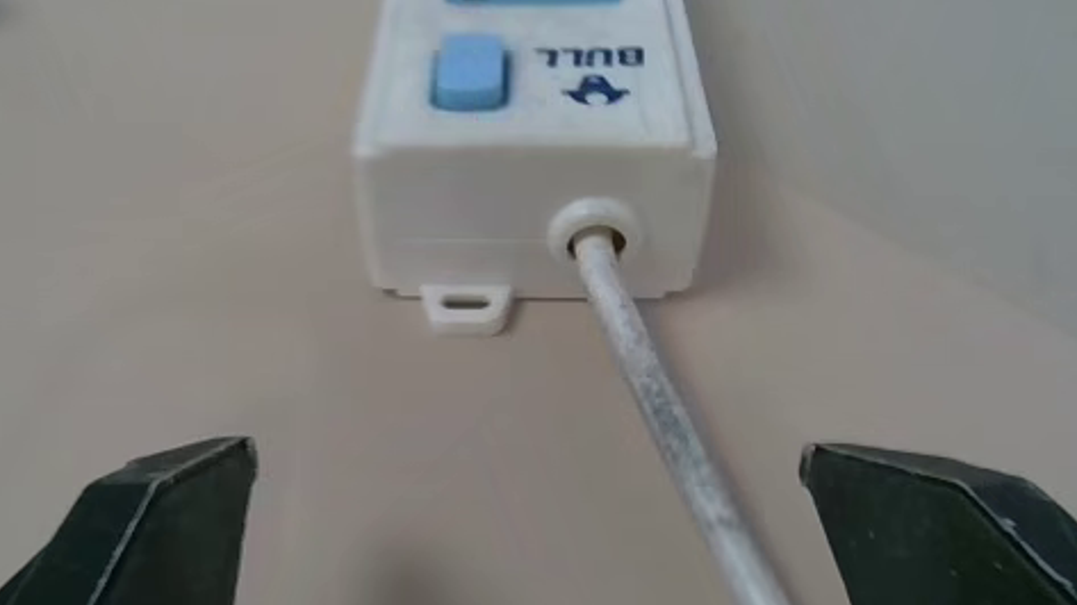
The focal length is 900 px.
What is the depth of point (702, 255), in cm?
16.2
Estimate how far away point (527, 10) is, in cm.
15.9
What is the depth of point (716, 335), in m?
0.150
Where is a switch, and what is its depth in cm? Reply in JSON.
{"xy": [470, 64], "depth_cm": 14.3}
